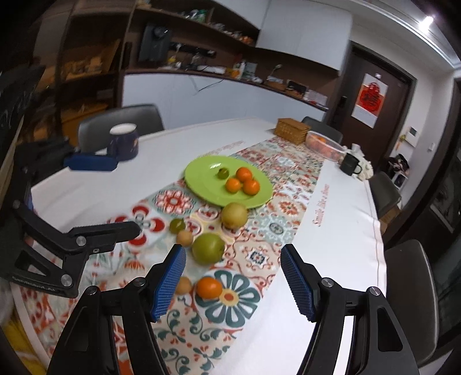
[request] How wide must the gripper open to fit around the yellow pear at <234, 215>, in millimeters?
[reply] 49 millimeters
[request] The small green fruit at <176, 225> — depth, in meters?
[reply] 0.28 meters
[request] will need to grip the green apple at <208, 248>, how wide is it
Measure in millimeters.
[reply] 51 millimeters
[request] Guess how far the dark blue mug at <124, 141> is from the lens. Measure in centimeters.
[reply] 39 centimeters
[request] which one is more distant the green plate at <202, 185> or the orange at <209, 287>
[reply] the green plate
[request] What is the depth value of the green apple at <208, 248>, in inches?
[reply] 9 inches
